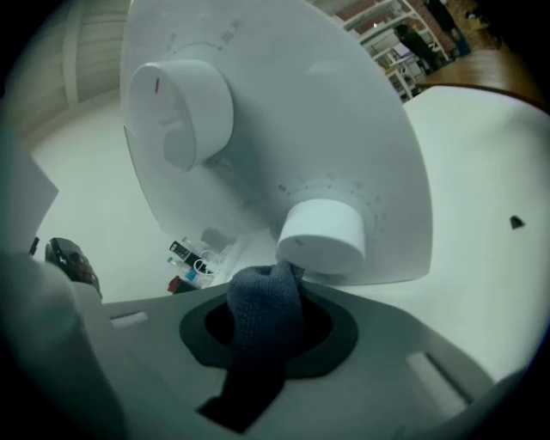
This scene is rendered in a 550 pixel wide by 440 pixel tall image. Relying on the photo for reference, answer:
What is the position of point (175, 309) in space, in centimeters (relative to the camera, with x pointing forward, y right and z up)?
(5.0, -5.1, -4.9)

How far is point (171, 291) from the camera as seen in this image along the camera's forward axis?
466mm

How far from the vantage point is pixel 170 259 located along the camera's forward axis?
539 mm

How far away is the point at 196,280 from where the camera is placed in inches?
22.52

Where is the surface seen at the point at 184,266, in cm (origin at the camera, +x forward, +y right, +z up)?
(57.8, -46.7, -26.3)

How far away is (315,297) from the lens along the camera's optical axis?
71 millimetres

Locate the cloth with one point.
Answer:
(262, 314)

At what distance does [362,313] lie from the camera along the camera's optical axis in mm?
51

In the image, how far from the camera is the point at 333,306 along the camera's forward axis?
2.43 inches

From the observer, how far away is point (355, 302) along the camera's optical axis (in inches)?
2.42

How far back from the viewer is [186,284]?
0.50 m
